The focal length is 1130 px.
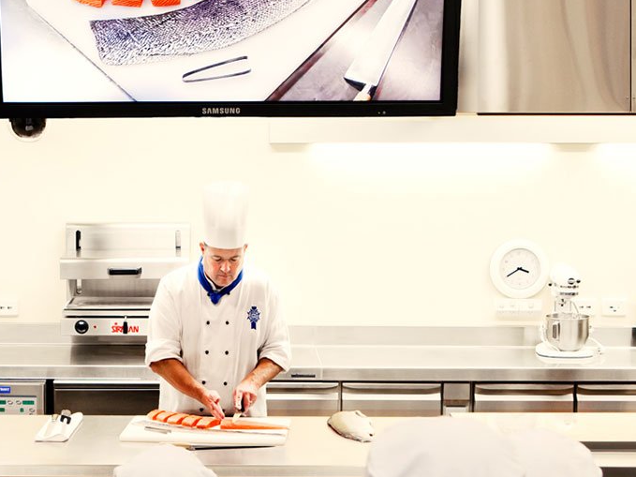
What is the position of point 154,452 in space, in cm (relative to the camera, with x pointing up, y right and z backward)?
(-39, -30, -204)

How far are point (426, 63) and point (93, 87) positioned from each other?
901mm

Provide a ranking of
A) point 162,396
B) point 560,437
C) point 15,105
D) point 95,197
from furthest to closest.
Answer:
1. point 95,197
2. point 162,396
3. point 15,105
4. point 560,437

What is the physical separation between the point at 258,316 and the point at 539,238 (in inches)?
94.3

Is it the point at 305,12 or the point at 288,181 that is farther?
the point at 288,181

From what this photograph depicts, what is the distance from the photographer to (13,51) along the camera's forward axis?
9.77 feet

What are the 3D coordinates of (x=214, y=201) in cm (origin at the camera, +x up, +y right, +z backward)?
(13, -36, -387)

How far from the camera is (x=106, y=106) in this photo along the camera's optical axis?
9.94 ft

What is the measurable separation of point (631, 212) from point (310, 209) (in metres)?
1.67

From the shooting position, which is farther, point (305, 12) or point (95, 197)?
point (95, 197)

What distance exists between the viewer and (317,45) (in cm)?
304

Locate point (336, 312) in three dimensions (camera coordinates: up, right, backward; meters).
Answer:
(-0.39, 0.09, -6.03)

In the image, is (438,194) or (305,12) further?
(438,194)

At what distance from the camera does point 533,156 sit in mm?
6053

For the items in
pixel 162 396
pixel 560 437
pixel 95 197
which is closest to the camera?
pixel 560 437

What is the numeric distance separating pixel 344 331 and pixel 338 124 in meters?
1.10

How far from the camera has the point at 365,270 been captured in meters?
6.03

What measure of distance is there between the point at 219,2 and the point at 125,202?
300cm

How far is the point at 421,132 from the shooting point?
18.8 ft

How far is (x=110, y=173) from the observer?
5846mm

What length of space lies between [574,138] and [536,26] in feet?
9.15

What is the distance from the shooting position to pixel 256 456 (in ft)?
10.4

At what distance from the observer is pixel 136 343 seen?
5669 millimetres
